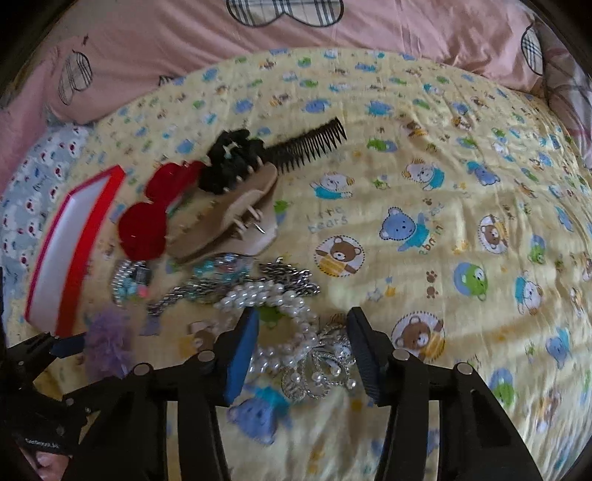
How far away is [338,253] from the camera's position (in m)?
0.15

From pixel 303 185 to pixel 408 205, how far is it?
0.09m

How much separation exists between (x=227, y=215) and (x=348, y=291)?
0.09 m

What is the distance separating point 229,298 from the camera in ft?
0.46

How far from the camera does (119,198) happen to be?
25.9cm

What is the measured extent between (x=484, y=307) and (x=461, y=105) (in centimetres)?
28.4

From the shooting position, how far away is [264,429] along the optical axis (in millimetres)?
91

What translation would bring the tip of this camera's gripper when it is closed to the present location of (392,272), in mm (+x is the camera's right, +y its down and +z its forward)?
(55, -25, 1)

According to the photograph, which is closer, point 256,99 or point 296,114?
point 296,114

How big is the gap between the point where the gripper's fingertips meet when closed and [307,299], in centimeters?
1.1

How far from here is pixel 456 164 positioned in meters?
0.16

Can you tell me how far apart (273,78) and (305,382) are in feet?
1.26

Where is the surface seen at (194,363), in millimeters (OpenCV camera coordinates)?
(-40, 41, 71)

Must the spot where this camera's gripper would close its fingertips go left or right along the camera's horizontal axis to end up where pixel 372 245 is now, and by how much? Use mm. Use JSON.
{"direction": "right", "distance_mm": 46}

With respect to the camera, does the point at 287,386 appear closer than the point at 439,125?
Yes

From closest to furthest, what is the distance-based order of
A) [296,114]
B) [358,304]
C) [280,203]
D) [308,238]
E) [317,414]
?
[317,414], [358,304], [308,238], [280,203], [296,114]

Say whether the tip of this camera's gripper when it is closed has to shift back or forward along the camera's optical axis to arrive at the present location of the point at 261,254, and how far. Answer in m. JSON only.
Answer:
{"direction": "forward", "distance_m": 0.032}

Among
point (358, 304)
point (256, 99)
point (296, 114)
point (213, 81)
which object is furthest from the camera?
point (213, 81)

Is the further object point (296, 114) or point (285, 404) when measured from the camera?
point (296, 114)

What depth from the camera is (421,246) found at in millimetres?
134

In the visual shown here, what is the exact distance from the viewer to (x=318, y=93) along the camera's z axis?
0.25m

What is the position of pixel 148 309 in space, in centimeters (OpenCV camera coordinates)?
(-12.9, 4.7, 15.8)

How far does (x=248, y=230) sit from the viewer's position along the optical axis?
0.514ft

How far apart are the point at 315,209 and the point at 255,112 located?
20.1 cm

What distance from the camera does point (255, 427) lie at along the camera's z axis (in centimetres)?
9.2

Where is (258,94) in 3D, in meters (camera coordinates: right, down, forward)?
(-0.063, -0.237, 0.275)

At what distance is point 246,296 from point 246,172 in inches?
4.51
